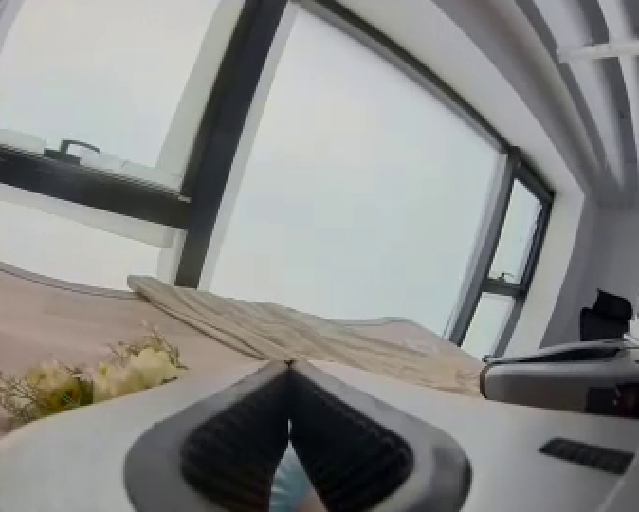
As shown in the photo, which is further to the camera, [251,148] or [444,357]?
[251,148]

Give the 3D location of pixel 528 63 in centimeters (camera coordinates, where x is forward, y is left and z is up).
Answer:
(106.4, -104.4, 88.6)

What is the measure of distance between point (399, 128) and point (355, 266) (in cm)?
65.2

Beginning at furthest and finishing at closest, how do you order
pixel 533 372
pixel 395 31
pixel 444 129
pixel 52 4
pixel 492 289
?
pixel 492 289
pixel 444 129
pixel 395 31
pixel 52 4
pixel 533 372

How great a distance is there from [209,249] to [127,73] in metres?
0.63

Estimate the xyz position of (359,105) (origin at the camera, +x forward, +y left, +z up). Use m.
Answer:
(1.065, -0.173, 0.605)

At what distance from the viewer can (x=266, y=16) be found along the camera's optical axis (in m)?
0.70

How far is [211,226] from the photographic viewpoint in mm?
816

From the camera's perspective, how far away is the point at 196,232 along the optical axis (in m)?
0.80

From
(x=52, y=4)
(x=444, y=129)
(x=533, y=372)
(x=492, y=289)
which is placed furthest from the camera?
(x=492, y=289)

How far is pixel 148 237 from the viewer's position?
2.617ft

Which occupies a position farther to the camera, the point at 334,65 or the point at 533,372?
the point at 334,65

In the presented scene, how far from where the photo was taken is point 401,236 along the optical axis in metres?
1.38

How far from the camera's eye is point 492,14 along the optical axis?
85.4 centimetres

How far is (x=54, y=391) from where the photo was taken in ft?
0.62

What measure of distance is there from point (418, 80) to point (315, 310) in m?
1.14

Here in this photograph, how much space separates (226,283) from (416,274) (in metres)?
0.99

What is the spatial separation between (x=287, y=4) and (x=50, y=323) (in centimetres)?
115.5

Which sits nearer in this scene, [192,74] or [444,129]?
[192,74]

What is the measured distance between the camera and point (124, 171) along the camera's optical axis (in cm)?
72.3

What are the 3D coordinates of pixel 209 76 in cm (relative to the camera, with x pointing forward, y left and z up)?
(75.0, 33.7, 56.2)

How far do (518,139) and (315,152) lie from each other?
134.3 cm

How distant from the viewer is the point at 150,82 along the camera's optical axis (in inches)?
26.76
